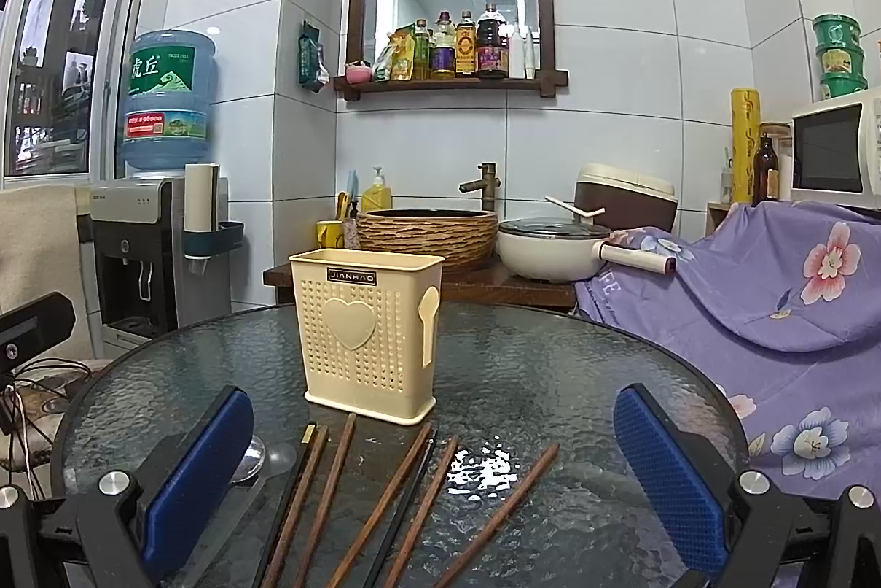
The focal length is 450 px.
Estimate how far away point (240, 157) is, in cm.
117.7
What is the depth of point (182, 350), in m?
0.566
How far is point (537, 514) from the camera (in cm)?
27.9
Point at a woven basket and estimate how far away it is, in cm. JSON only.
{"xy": [460, 238], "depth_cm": 108.9}
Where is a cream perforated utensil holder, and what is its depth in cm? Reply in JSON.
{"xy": [367, 310], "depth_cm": 40.4}
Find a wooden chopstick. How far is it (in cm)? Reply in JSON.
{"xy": [501, 514], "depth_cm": 27.6}
